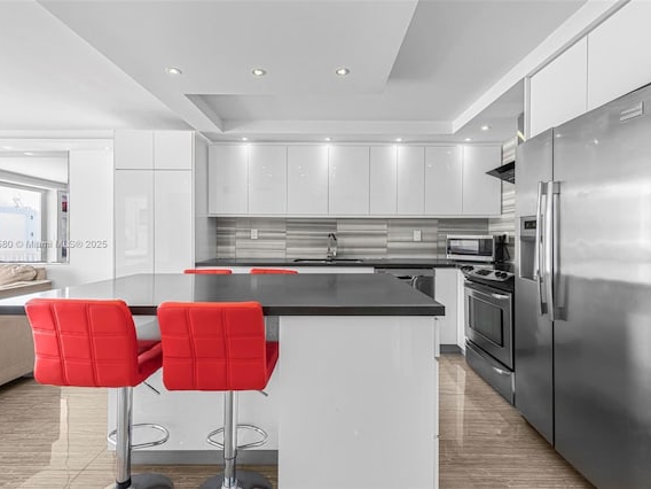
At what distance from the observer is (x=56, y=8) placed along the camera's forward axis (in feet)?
5.74

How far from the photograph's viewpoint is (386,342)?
1.48 metres

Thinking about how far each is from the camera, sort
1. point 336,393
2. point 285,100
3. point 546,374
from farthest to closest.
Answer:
point 285,100
point 546,374
point 336,393

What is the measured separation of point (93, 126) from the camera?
426 cm

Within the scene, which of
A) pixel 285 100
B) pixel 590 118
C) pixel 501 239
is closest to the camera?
pixel 590 118

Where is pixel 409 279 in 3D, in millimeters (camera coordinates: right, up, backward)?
(881, -367, -4021)

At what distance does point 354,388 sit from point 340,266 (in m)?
2.55

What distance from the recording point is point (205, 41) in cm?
208

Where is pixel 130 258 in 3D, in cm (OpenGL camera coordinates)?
(-193, -14, -381)

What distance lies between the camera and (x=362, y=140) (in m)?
4.29

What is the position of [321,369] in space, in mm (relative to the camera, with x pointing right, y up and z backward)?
(-15, -480, -1484)

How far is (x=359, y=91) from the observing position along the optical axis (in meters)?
2.78

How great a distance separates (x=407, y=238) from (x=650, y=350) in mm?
3340

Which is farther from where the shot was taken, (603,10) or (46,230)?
(46,230)

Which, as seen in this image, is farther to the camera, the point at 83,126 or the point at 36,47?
the point at 83,126

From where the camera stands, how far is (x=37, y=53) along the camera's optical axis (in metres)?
2.55

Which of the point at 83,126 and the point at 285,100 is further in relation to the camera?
the point at 83,126

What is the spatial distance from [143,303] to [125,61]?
165 cm

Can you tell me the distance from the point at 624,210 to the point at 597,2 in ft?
3.67

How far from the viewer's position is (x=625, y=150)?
1.56 metres

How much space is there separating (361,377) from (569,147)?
4.99ft

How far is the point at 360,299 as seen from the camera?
1.61 metres

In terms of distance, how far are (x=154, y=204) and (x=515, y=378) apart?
3476 millimetres
